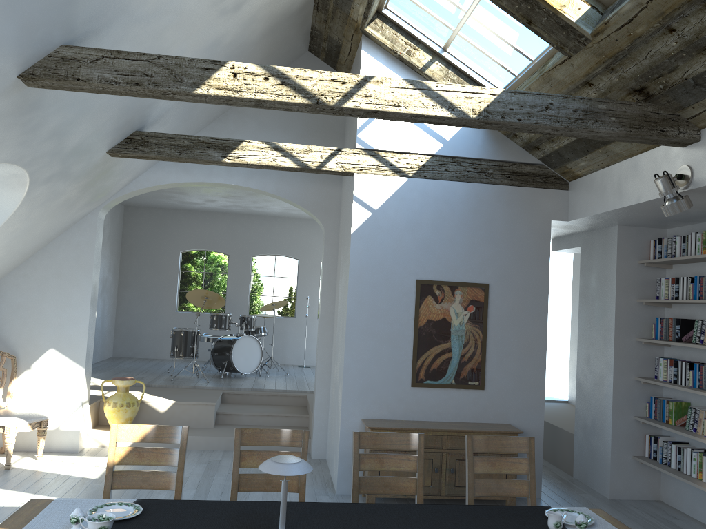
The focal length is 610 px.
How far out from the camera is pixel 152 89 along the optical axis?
386 cm

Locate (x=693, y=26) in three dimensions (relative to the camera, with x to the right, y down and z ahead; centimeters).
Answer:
(197, -138, 354)

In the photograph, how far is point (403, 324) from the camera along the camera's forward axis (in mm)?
5967

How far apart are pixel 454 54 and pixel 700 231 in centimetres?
292

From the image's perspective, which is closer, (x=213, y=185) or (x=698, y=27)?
(x=698, y=27)

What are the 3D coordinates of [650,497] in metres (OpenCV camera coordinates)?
(3.01, 2.36, 6.18)

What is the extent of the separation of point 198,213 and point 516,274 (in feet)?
25.2

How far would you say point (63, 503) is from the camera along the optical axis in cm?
306

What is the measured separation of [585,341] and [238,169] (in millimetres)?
4386

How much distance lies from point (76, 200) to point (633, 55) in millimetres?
5250

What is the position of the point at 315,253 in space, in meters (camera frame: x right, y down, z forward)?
(-0.76, -0.22, 12.35)

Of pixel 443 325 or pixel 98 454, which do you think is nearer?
pixel 443 325

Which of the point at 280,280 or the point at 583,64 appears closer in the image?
the point at 583,64

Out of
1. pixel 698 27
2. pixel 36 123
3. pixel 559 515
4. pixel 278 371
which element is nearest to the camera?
pixel 559 515

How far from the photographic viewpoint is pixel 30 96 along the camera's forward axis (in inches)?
160

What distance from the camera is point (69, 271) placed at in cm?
683

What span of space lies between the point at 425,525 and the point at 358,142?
153 inches

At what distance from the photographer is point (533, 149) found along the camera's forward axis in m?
6.10

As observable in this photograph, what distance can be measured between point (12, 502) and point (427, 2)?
5594mm

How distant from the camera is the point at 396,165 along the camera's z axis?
19.9 feet

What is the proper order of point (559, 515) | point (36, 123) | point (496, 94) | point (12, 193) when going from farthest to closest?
point (12, 193), point (36, 123), point (496, 94), point (559, 515)

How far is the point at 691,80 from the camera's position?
3.93m

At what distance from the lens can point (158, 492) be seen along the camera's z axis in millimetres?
5554
